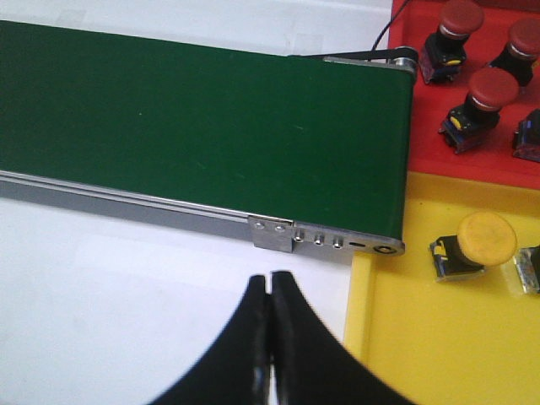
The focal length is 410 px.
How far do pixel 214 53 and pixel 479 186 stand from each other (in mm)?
253

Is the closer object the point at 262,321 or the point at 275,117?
the point at 262,321

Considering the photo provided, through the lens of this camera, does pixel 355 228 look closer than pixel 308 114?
Yes

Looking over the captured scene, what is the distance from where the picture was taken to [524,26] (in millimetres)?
355

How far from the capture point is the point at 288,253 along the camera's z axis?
0.36 meters

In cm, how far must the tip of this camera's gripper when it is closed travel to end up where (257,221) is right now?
19.1

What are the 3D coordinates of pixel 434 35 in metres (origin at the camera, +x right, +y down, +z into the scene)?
(0.159, -0.150, 0.399)

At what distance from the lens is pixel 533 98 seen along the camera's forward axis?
1.345 ft

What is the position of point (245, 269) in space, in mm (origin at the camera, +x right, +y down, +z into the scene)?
(-19, 67, 360)

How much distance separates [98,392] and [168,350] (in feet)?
0.20

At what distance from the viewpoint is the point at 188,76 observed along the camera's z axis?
0.36 m

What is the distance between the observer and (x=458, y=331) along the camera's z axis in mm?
329

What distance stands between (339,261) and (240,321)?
0.28 m

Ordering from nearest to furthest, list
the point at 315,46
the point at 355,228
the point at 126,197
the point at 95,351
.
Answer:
the point at 355,228 < the point at 126,197 < the point at 95,351 < the point at 315,46

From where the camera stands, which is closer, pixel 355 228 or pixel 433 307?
pixel 355 228

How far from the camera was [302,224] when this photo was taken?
29.9cm

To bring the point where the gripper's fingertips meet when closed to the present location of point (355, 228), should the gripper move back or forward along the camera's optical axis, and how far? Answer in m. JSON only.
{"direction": "forward", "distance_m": 0.180}

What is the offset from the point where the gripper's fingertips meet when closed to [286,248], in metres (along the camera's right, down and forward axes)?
(0.013, 0.015, 0.235)

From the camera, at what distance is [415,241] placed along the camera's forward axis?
0.36 meters

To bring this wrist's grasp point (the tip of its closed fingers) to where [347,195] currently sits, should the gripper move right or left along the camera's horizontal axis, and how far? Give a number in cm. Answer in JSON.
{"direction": "right", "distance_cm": 5.6}

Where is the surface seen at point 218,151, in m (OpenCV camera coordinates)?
(-0.038, -0.033, 0.326)

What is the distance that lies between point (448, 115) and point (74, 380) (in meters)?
0.38

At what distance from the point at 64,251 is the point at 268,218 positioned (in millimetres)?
198

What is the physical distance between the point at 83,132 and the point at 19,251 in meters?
0.13

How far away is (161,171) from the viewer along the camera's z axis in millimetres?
320

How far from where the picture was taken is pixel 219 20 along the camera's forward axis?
47.8 centimetres

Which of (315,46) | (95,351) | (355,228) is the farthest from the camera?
(315,46)
